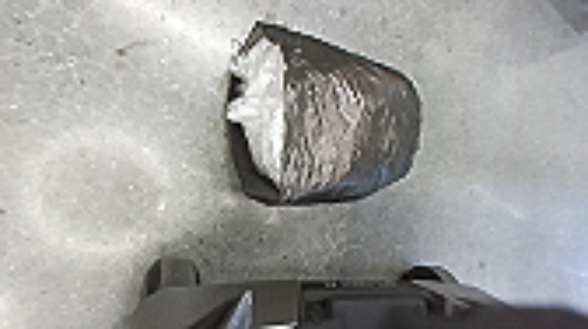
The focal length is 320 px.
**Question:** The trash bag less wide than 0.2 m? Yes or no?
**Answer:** No.

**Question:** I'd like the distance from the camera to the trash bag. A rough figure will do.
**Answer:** 0.48 m.

